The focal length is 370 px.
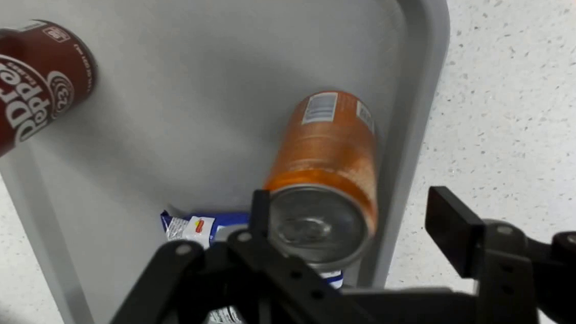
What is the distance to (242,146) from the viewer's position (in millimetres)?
266

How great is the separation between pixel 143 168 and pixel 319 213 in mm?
174

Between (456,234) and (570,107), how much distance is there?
0.532ft

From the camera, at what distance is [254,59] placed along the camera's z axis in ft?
0.770

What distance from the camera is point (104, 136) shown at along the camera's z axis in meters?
0.271

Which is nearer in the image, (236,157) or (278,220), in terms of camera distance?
(278,220)

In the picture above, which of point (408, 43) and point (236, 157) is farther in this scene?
point (236, 157)

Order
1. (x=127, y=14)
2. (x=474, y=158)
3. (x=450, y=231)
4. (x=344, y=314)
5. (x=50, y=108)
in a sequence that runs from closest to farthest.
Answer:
(x=344, y=314) < (x=450, y=231) < (x=50, y=108) < (x=127, y=14) < (x=474, y=158)

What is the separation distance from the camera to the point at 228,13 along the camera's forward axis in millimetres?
223

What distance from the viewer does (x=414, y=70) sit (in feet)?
0.755

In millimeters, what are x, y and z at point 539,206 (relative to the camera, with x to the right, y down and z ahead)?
(182, 32, 274)

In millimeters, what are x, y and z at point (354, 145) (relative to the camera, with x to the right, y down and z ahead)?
(33, -8, 186)

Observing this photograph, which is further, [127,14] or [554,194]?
[554,194]

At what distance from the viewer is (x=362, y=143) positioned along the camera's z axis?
0.194m

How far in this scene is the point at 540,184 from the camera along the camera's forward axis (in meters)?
0.265

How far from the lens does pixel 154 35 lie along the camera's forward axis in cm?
23.3

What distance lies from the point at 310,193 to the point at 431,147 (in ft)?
0.454

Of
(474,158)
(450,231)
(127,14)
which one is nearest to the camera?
(450,231)

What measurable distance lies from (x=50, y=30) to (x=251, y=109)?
0.128 meters

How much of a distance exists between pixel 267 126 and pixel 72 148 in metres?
0.149

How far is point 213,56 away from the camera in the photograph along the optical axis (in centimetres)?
23.6

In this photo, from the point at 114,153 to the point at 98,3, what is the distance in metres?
0.104

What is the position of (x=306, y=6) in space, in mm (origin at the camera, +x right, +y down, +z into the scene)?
(11, -90, 218)
